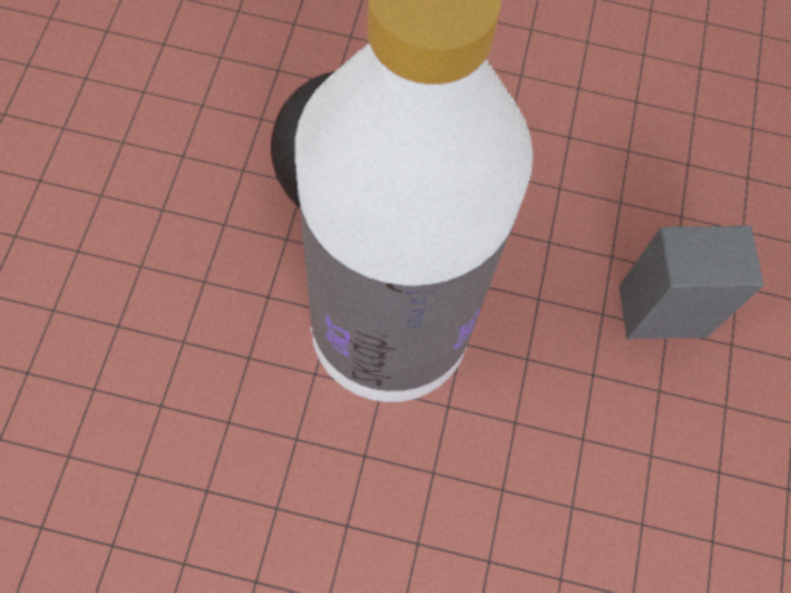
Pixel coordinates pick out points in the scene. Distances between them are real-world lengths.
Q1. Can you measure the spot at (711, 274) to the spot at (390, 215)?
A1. about 0.164 meters

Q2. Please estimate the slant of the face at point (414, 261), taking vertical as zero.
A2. about 1°

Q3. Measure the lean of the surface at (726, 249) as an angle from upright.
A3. about 90°

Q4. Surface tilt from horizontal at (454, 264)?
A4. about 90°

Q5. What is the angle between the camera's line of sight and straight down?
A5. about 23°

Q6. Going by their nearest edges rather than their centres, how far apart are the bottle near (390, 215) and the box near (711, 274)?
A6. about 0.070 meters

